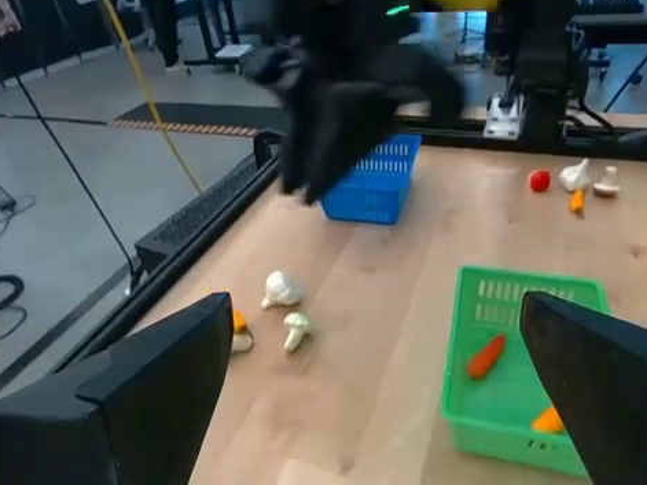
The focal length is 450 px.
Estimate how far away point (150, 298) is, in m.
0.46
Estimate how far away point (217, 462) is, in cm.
32.3
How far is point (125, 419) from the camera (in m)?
0.06
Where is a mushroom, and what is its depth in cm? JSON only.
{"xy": [297, 320], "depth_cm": 39.7}
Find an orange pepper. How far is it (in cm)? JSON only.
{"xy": [484, 360], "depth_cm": 36.0}
